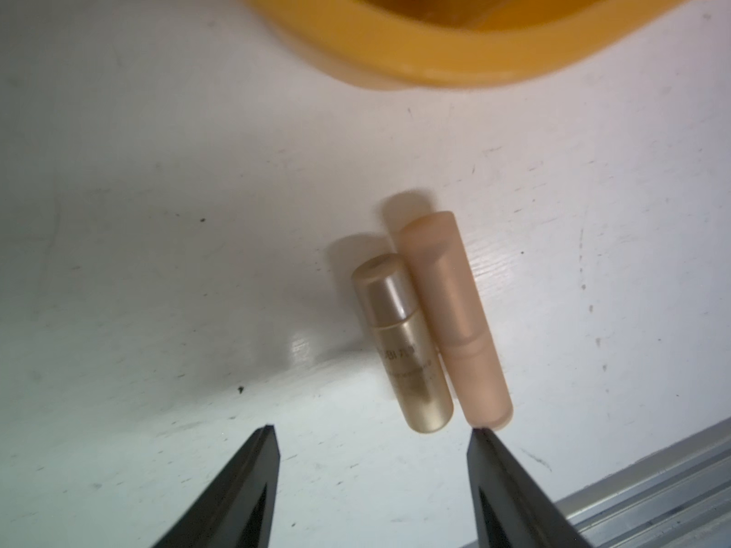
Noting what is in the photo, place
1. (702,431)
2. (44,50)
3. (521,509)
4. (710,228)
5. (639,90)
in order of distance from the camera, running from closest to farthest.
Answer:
(521,509) → (44,50) → (639,90) → (710,228) → (702,431)

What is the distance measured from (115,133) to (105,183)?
14mm

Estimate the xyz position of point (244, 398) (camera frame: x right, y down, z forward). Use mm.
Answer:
(-47, 45, 123)

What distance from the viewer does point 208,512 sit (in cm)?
6.7

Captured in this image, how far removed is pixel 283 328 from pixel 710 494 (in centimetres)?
29.4

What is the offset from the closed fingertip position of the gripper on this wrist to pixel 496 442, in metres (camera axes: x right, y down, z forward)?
(0.029, -0.007, -0.015)

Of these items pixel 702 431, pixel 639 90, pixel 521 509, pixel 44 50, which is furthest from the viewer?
pixel 702 431

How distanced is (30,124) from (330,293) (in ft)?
0.310

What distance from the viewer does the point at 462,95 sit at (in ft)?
0.330

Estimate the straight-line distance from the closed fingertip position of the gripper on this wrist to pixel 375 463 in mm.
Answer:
56

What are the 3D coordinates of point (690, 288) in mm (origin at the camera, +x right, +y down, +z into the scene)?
(157, 7, 139)

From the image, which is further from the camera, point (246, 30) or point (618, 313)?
point (618, 313)

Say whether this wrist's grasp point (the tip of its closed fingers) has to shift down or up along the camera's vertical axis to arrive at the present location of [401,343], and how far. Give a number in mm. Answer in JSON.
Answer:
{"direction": "up", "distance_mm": 27}

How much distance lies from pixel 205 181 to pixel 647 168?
166 mm

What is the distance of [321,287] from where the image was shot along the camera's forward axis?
0.114m

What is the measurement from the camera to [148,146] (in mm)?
95

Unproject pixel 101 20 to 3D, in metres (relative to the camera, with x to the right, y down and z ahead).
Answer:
(-0.070, -0.063, 0.085)

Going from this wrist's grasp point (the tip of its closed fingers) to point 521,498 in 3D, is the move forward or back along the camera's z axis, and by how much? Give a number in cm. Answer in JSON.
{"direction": "back", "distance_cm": 3.2}

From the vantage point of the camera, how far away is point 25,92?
0.088 m

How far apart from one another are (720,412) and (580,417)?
3.97 inches

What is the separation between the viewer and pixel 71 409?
11.5cm

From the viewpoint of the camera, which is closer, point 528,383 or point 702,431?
point 528,383

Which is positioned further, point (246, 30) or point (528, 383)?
point (528, 383)

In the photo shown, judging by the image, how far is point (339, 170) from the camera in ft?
0.337

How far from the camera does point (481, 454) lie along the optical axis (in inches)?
3.22

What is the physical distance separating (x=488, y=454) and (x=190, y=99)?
124 mm

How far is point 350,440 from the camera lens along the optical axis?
0.136 meters
